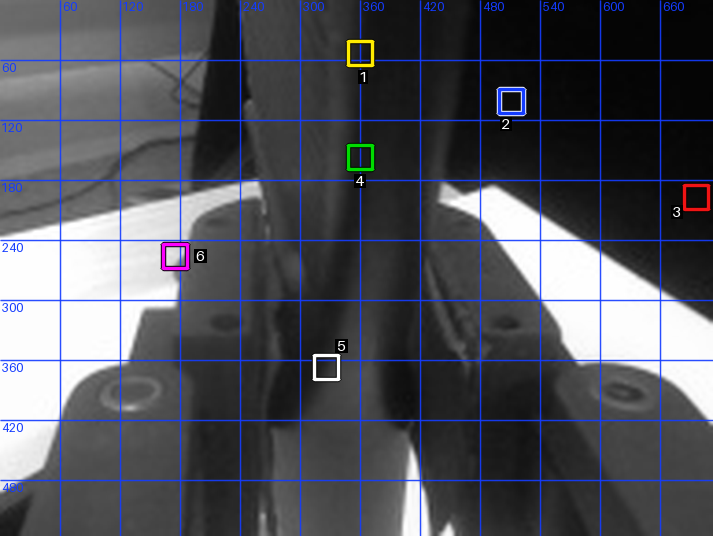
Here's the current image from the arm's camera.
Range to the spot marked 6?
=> From where the picture was taken, the spot marked 6 is about 48.0 centimeters away.
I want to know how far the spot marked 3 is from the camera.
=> The estimated depth of the spot marked 3 from the camera is 116.3 centimeters.
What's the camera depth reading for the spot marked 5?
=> The estimated depth of the spot marked 5 from the camera is 8.1 centimeters.
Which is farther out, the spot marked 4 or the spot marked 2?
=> Of the spot marked 4 and the spot marked 2, the one farther from the camera is the spot marked 2.
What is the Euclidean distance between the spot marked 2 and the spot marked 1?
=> Measured in 3D, the distance from the spot marked 2 to the spot marked 1 is 132.2 centimeters.
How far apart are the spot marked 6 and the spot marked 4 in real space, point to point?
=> A string stretched from the spot marked 6 to the spot marked 4 would measure 43.2 centimeters.
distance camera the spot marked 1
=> The estimated depth of the spot marked 1 from the camera is 5.7 centimeters.
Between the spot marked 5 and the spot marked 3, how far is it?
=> The Euclidean distance from the spot marked 3 to the spot marked 5 measures 118.2 centimeters.
